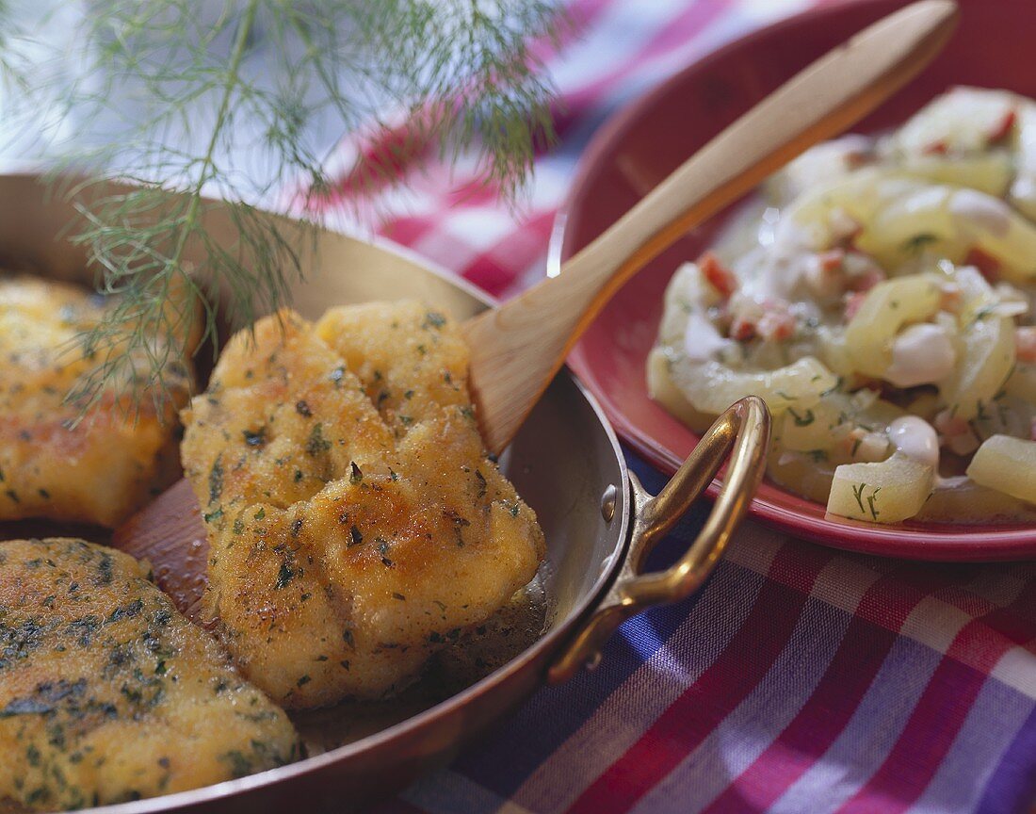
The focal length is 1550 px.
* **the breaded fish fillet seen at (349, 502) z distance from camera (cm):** 37.1
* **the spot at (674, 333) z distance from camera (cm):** 46.5
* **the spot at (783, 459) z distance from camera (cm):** 42.8
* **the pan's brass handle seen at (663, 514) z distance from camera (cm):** 36.5
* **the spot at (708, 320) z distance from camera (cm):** 46.8
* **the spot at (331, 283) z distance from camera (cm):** 48.2
